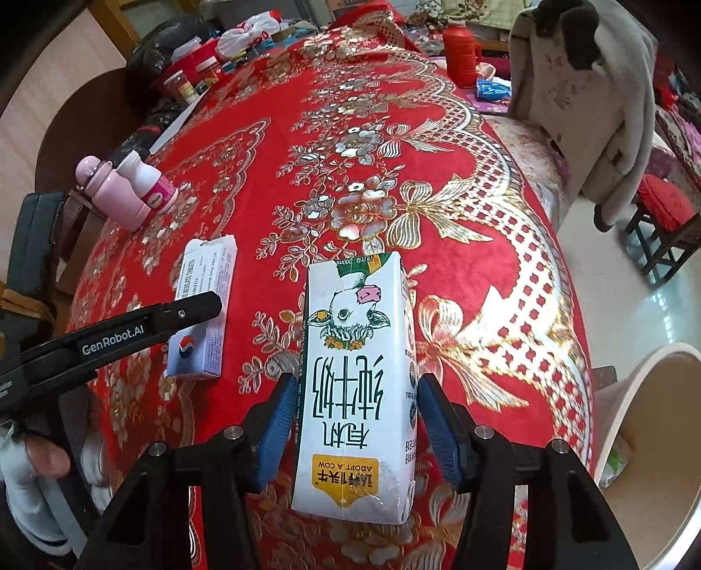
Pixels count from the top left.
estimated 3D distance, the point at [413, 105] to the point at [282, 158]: 17 cm
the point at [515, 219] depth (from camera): 16 cm
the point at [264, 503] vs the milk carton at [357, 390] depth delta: 3 cm
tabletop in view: 1
